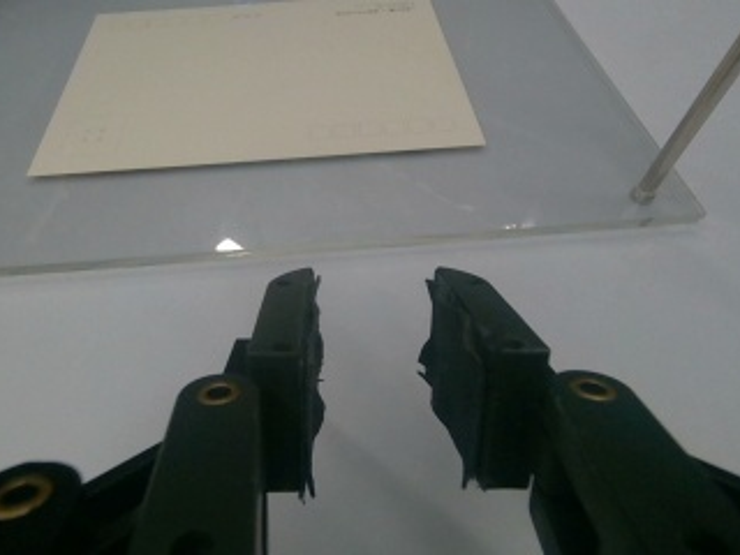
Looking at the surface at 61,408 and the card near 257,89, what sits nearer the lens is the surface at 61,408.
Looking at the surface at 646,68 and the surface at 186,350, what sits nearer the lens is the surface at 186,350.
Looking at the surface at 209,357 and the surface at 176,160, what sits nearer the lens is the surface at 209,357.
